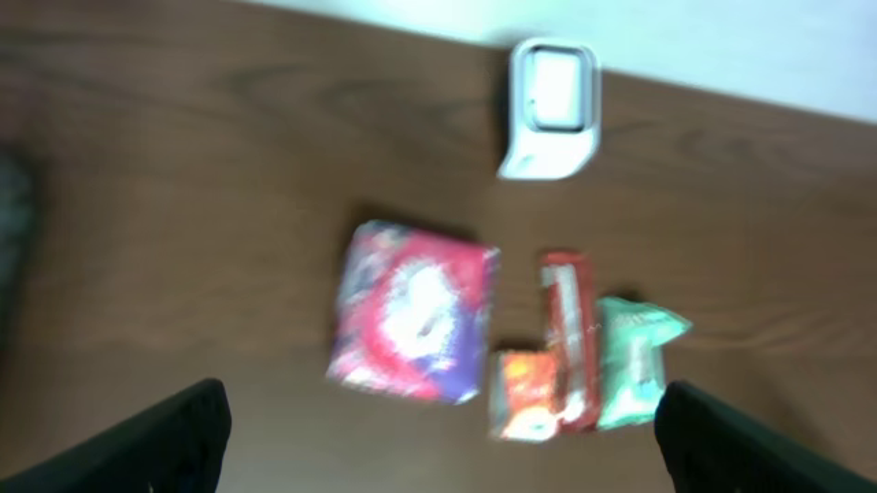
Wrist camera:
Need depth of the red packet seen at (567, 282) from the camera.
0.451 meters.
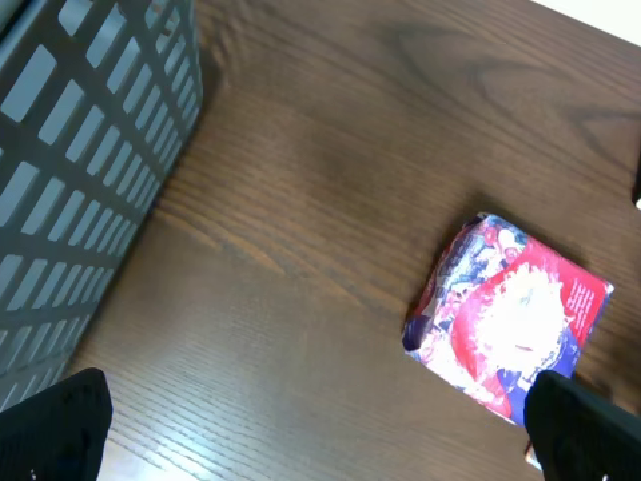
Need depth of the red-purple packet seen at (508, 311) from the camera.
0.322 meters.
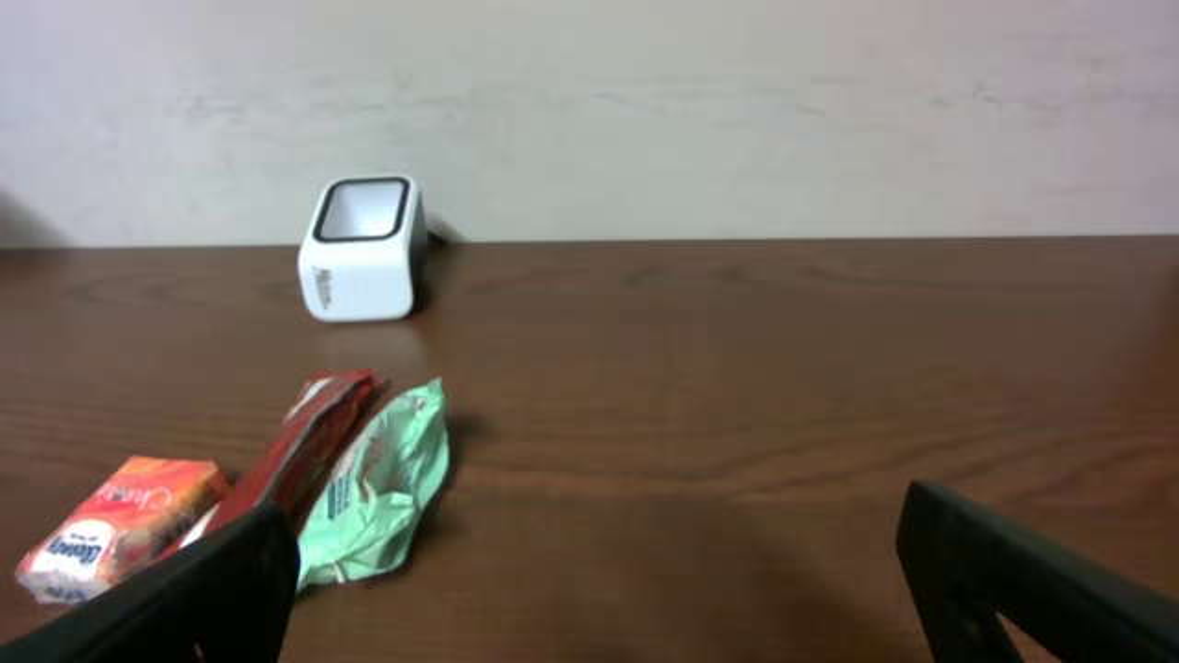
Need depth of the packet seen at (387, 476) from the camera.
0.287 meters.
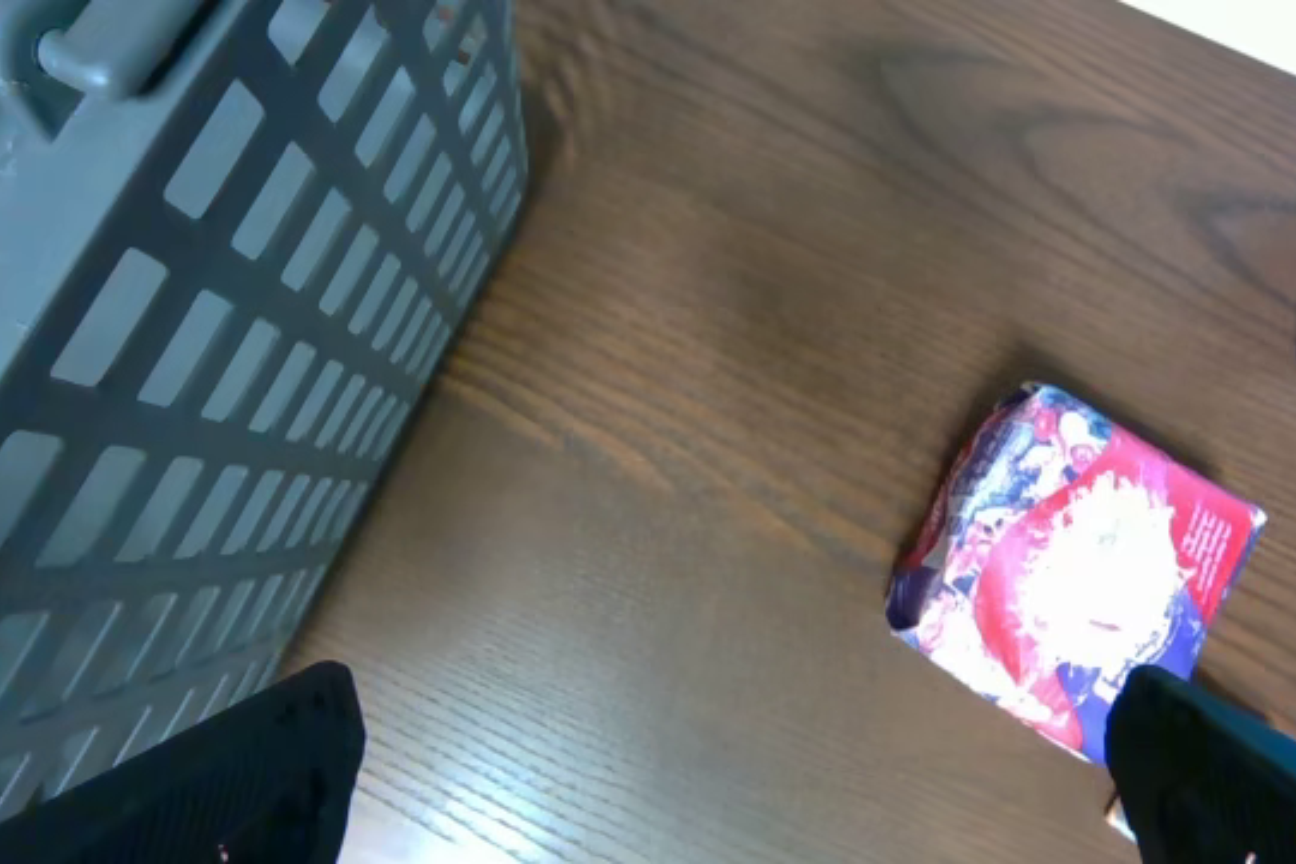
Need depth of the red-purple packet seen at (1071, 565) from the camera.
0.322 meters.
